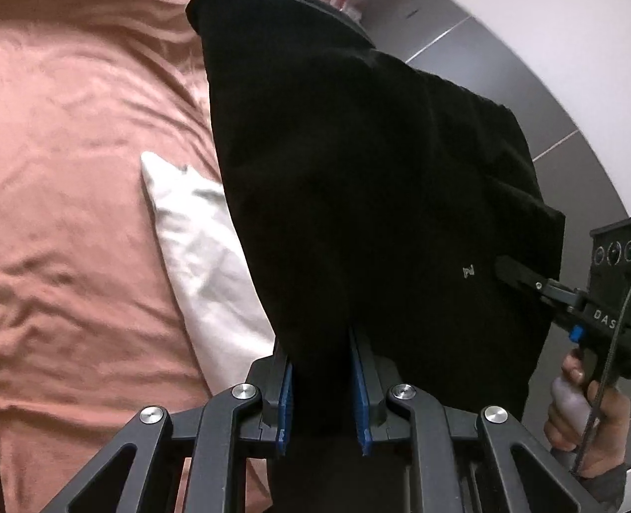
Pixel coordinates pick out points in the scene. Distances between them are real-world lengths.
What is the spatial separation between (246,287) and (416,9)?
1566 mm

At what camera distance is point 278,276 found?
0.10m

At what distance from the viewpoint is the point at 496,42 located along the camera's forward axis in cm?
88.5

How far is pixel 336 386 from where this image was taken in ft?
0.33

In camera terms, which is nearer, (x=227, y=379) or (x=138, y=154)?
(x=227, y=379)

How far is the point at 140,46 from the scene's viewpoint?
41.1 cm

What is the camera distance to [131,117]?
0.36m

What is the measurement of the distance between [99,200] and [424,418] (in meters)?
0.36

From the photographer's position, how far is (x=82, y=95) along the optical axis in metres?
0.30

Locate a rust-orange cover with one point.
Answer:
(45, 157)

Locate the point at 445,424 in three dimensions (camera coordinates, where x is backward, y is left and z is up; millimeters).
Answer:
(-61, -31, -41)

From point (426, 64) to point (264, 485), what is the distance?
1.49 metres

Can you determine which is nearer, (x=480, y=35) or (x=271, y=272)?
(x=271, y=272)

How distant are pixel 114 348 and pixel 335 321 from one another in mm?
238

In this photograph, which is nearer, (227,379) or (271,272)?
(271,272)

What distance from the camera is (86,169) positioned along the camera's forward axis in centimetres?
27.8

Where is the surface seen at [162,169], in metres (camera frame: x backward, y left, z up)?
(-0.333, 0.191, 0.107)

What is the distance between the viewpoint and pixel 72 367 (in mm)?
189

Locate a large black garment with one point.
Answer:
[368,167]
